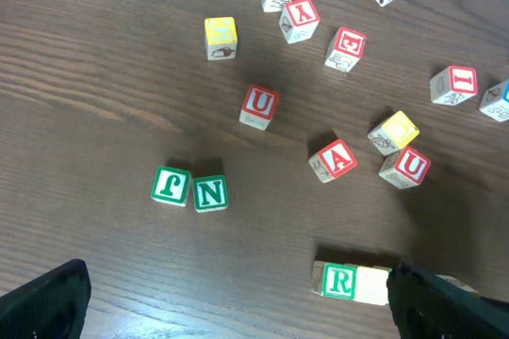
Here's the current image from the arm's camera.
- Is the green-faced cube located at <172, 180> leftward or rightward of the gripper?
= left
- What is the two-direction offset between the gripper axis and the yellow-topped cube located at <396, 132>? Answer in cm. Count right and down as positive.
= [+16.0, +2.7]
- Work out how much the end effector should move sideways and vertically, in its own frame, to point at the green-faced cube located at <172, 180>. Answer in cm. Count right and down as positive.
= [-5.6, +5.6]
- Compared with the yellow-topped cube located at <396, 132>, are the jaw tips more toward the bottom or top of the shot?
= bottom
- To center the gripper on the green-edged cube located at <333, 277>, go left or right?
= right
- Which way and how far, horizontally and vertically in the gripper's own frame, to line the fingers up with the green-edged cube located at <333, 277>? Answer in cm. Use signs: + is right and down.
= [+8.7, +13.1]
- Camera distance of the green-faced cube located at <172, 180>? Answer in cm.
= 27.3
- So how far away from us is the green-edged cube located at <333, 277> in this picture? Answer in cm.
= 26.9
